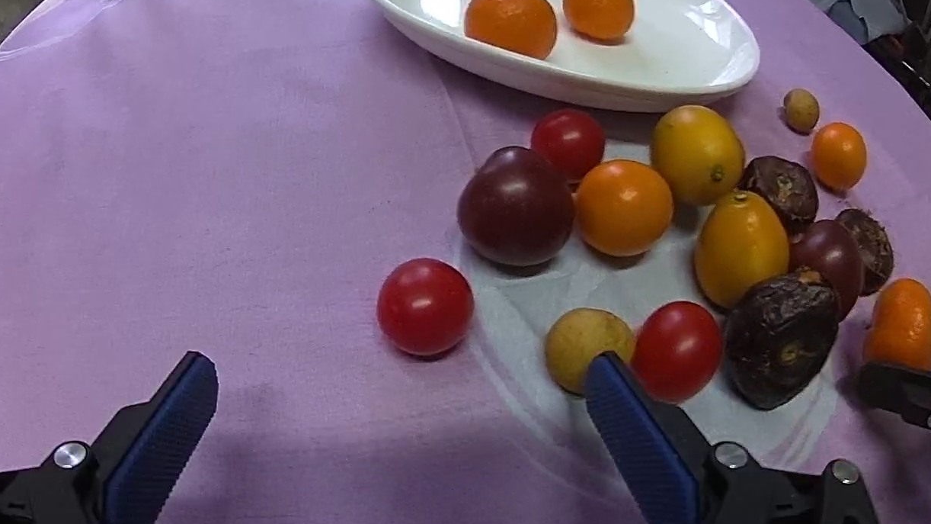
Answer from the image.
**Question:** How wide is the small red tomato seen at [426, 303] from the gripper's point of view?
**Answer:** 0.027 m or so.

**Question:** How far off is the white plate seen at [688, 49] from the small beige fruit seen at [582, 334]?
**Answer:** Roughly 0.237 m in a straight line.

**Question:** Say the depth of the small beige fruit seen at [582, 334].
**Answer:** About 0.119 m from the camera.

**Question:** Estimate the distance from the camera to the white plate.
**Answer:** The depth is 0.246 m.

